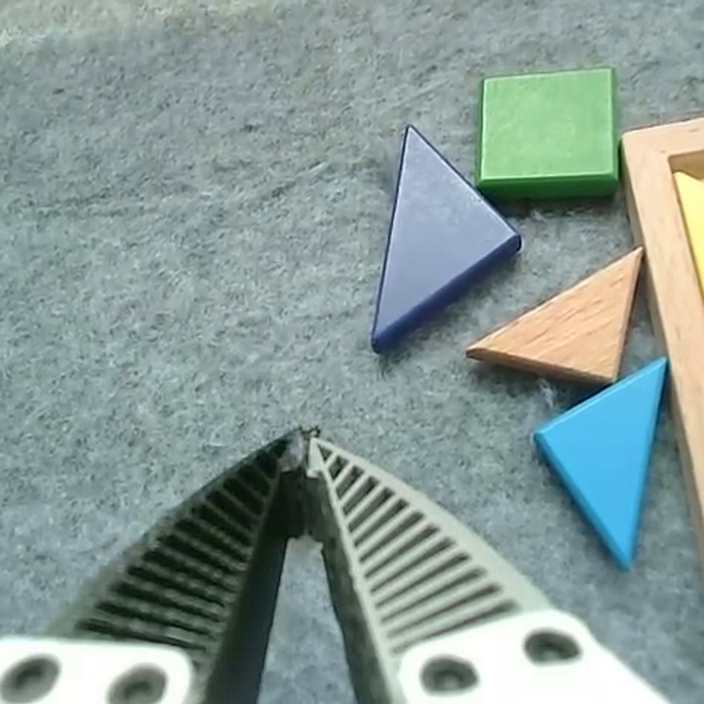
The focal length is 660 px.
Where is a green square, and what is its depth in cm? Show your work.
Location: (549, 134)
Endpoints: (480, 137), (616, 132)
Apparent size = sqrt((616 - 480)^2 + (137 - 132)^2) = 136 px
Actual size ≈ 3.3 cm
Distance = focal length * actual size / apparent size = 660 * 3.3 / 136 = 16.0 cm
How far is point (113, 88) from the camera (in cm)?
22.6
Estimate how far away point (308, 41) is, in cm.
21.2
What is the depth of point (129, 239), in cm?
20.4
